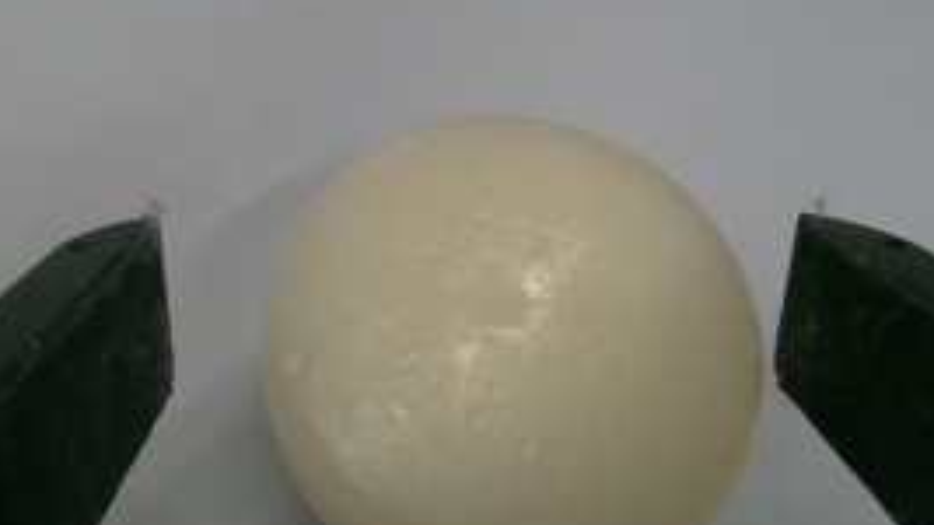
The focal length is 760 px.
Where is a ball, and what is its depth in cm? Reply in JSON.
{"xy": [512, 376], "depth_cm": 9.0}
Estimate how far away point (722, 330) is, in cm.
9.5
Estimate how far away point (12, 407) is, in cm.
6.4
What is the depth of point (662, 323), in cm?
9.4
